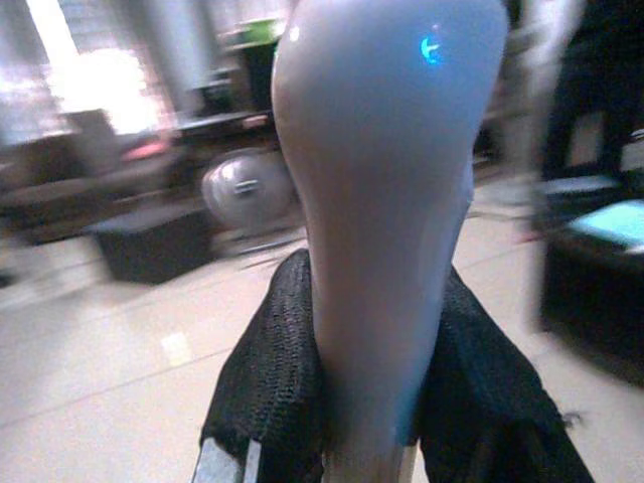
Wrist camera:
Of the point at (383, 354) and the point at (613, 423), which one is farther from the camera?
point at (613, 423)

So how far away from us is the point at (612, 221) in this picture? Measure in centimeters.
94.4

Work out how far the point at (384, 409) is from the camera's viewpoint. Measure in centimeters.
6.6

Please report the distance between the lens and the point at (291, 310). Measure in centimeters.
6.6

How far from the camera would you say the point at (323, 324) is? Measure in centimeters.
6.1

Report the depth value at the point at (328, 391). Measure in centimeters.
6.0

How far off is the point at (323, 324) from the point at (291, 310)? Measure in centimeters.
0.7

